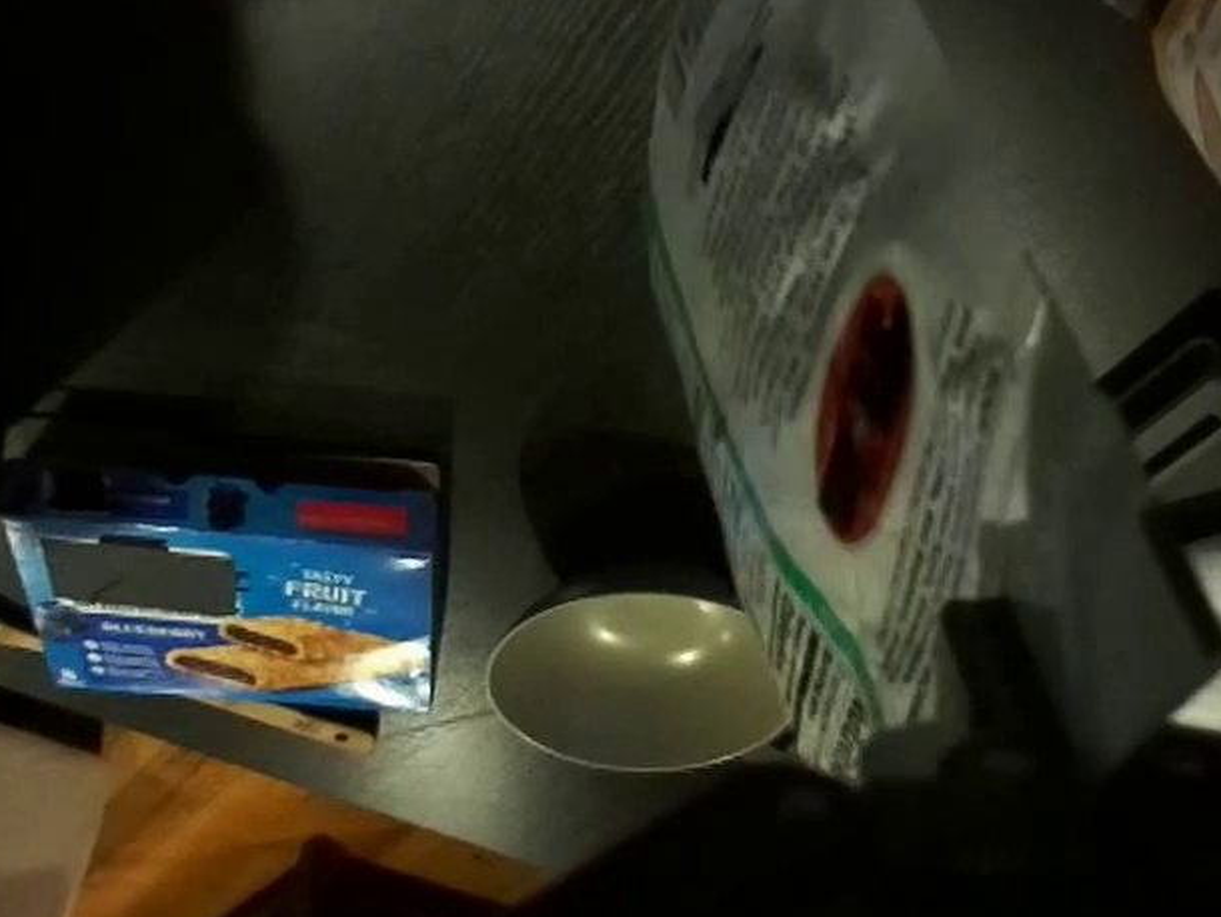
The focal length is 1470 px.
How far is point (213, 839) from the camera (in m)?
2.50
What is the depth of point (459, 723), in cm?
90.3
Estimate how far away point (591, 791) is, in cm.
97.2
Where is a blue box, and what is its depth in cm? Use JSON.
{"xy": [233, 589], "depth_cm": 71.3}
